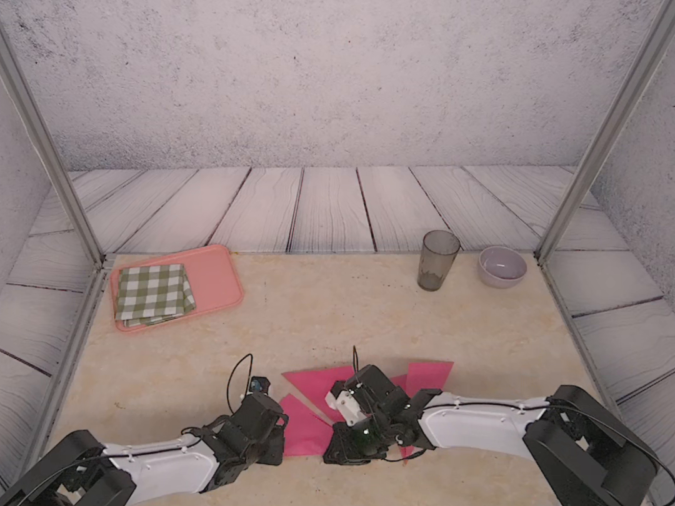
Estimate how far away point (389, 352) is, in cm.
105.2
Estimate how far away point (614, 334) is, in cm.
101.8
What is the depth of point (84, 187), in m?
1.12
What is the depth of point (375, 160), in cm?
107.8
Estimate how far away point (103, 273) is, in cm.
123.5
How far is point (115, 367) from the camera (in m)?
1.03
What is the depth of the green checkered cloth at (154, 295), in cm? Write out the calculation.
True span ≈ 18.3 cm
Edges: (116, 299), (192, 291)
Span in the image = √((192 - 116)² + (299 - 291)²) = 76 px
Focal length ≈ 470 px
Distance = focal length · true span / span in the image = 470 · 18.3 / 76 = 113.2 cm
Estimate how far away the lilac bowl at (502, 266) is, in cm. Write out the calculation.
True span ≈ 11.8 cm
Edges: (477, 266), (527, 266)
Span in the image = 527 - 477 = 50 px
Distance = focal length · true span / span in the image = 470 · 11.8 / 50 = 110.9 cm
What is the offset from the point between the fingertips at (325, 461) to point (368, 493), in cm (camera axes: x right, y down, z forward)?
7.7, 5.2, -1.9
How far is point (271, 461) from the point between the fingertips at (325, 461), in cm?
11.3
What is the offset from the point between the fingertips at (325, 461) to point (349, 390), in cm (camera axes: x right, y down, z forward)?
3.1, -15.6, -11.6
